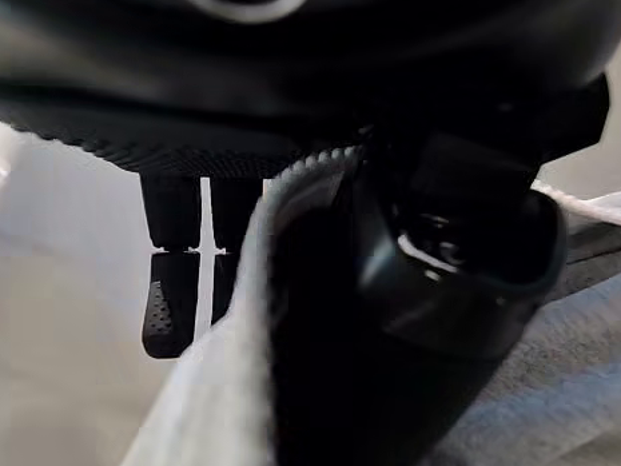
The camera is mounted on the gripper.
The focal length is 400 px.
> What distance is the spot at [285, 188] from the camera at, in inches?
Looks like 2.9 in.
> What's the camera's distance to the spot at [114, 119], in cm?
Estimated at 6.4 cm.
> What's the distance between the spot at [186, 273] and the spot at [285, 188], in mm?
About 80 mm apart.
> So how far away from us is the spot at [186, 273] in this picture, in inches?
It's roughly 5.5 in from the lens.
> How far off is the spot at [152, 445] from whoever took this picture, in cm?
6.1 cm from the camera.
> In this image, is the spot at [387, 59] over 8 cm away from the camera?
no
